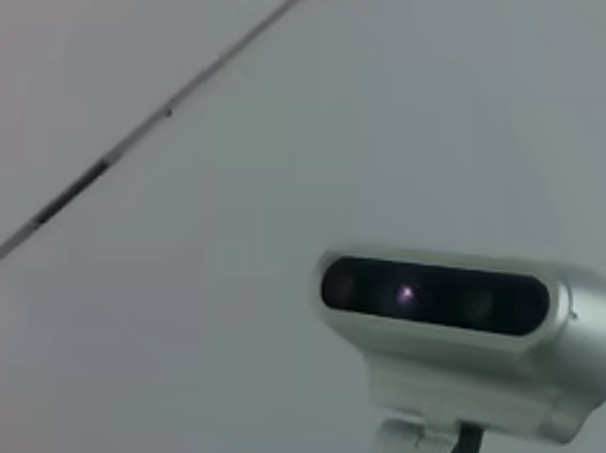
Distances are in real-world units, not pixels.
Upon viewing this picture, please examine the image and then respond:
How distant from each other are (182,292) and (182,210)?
0.039 m

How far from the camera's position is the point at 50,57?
0.681 meters

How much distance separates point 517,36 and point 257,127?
0.129 metres

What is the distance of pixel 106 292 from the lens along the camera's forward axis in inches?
27.04

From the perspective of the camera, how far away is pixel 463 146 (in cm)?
68.5

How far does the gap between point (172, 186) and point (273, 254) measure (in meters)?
0.057

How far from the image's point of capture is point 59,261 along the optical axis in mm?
687

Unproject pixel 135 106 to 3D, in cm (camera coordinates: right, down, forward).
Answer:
(-7.8, -5.6, 68.2)

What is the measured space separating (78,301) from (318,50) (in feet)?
0.540

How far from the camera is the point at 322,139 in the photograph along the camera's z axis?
68.3 centimetres

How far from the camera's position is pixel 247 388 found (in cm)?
68.9

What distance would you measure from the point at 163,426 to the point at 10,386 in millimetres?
76

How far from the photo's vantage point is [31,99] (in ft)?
2.240

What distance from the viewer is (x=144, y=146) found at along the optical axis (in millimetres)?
684

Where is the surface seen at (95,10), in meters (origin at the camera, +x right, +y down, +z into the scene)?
(-0.096, -0.099, 0.680)

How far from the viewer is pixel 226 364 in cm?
68.8

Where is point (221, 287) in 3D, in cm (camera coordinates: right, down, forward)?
(-3.9, 2.9, 68.6)

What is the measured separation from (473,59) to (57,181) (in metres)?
0.204
